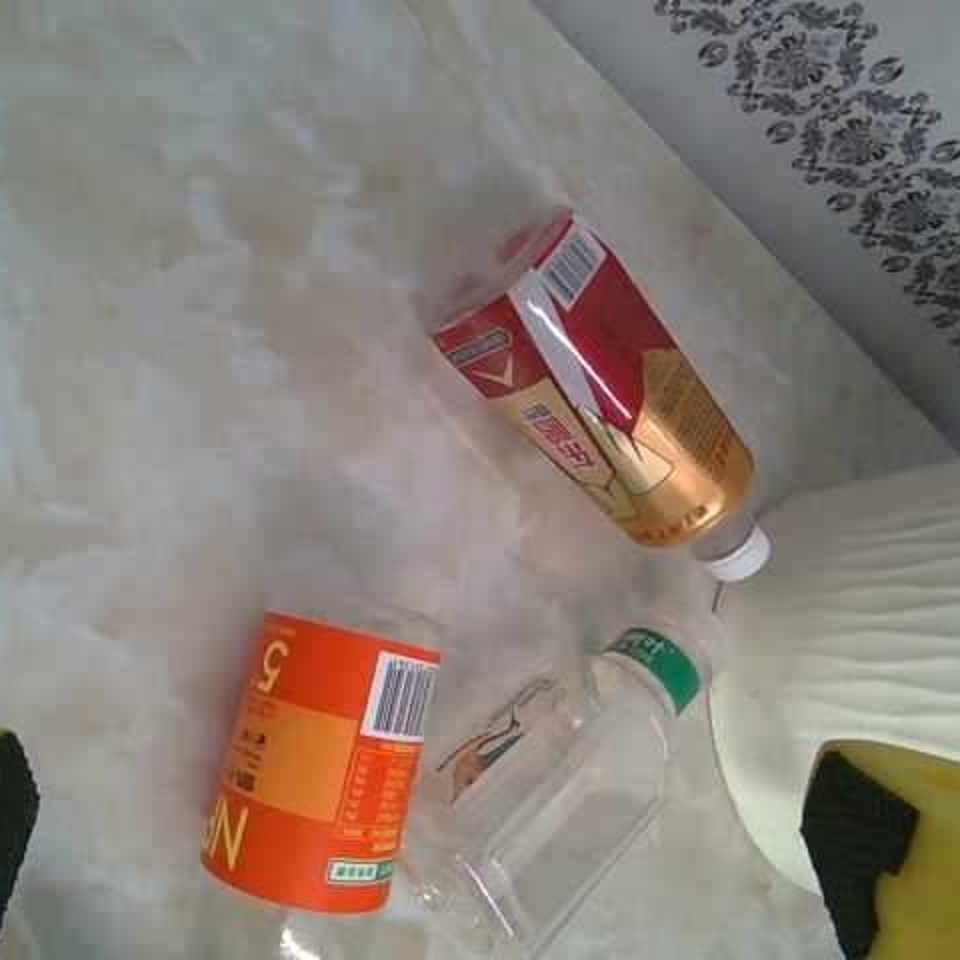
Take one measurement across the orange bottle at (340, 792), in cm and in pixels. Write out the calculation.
Actual size ≈ 5.6 cm
Opposite edges: (224, 767), (407, 807)
Size in the image = √((407 - 224)² + (807 - 767)²) = 187 px
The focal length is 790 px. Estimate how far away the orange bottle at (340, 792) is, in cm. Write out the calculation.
Distance = focal length × actual size / size in the image = 790 × 5.6 / 187 = 23.7 cm
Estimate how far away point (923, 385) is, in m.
0.542
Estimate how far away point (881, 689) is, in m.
0.313
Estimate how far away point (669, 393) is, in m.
0.308
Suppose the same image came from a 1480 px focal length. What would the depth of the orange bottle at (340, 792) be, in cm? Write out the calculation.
Distance = focal length × actual size / size in the image = 1480 × 5.6 / 187 = 44.3 cm
